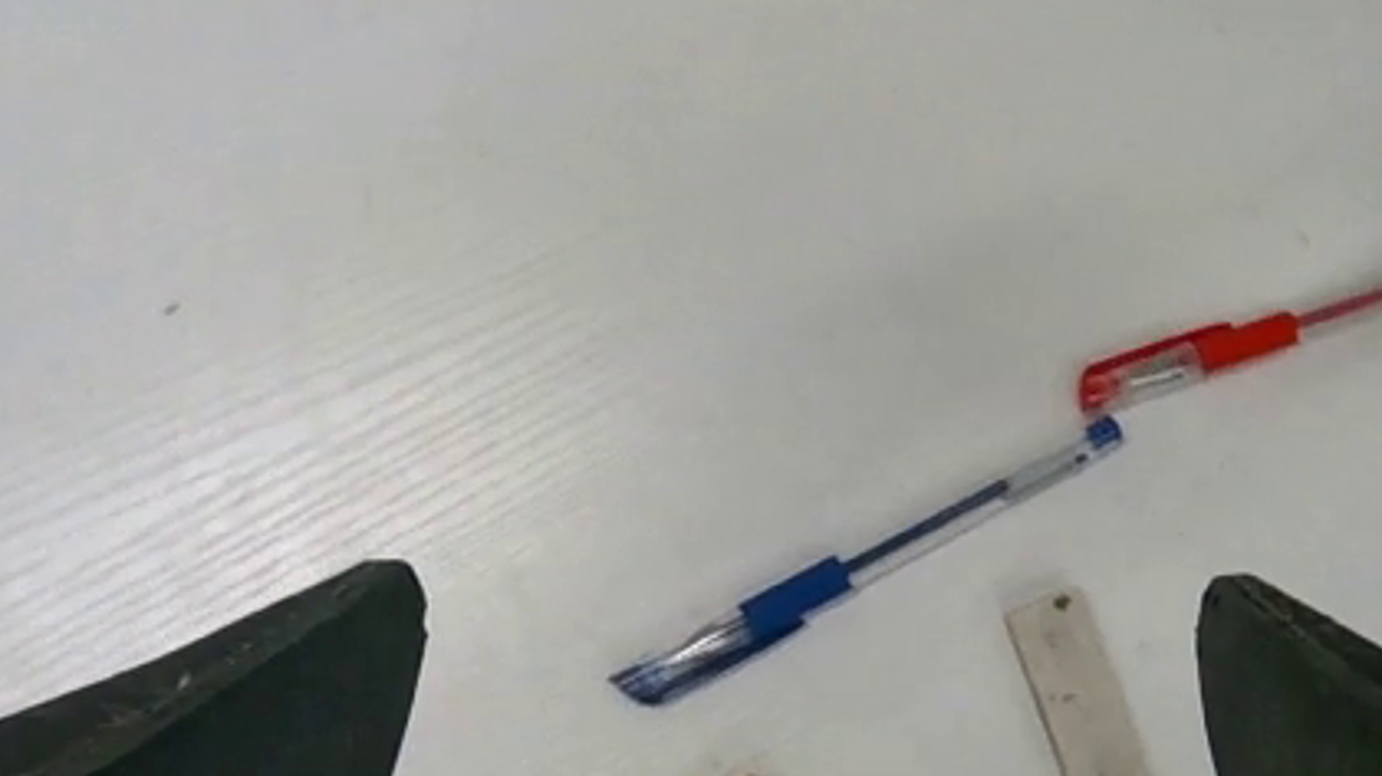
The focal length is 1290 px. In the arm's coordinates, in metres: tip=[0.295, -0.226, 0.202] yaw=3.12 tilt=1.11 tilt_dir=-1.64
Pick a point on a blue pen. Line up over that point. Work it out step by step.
Blue pen: at (771, 616)
Spot straight below the gripper: (754, 678)
Error right in the picture ≈ 0.004 m
Error up in the picture ≈ 0.015 m
Picture right, in the arm's axes = (cos(yaw), sin(yaw)) = (cos(3.12), sin(3.12)) = (-1.000, 0.022)
Picture up, in the arm's axes = (-sin(yaw), cos(yaw)) = (-0.022, -1.000)
Move = error right × picture right + error up × picture up = 0.004 × (-1.000, 0.022) + 0.015 × (-0.022, -1.000) = (-0.004, -0.015) m
Goal = tip + move = (0.295, -0.226) + (-0.004, -0.015) = (0.291, -0.241) m
Length of the move = √((-0.004)² + (-0.015)²) = 0.016 m
Already lined up (within 0.02 m)? 0.016 < 0.02, so yes
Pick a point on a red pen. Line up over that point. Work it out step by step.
Red pen: at (1136, 376)
Spot straight below the gripper: (754, 678)
Error right in the picture ≈ 0.102 m
Error up in the picture ≈ 0.081 m
Picture right, in the arm's axes = (cos(yaw), sin(yaw)) = (cos(3.12), sin(3.12)) = (-1.000, 0.022)
Picture up, in the arm's axes = (-sin(yaw), cos(yaw)) = (-0.022, -1.000)
Move = error right × picture right + error up × picture up = 0.102 × (-1.000, 0.022) + 0.081 × (-0.022, -1.000) = (-0.104, -0.079) m
Goal = tip + move = (0.295, -0.226) + (-0.104, -0.079) = (0.191, -0.305) m
Length of the move = √((-0.104)² + (-0.079)²) = 0.131 m
Already lined up (within 0.02 m)? 0.131 ≥ 0.02, so no
